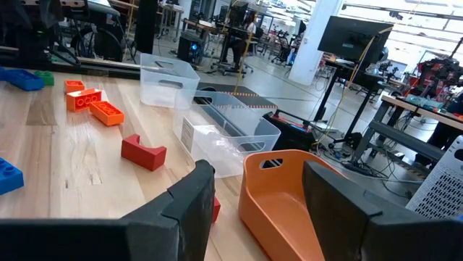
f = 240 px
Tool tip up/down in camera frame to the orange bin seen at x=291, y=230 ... down
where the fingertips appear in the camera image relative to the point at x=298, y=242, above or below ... above
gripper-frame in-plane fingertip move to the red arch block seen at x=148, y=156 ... 14 centimeters to the left, 10 centimeters down
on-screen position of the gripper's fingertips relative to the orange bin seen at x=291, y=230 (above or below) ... above
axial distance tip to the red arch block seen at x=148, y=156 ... 21 centimeters
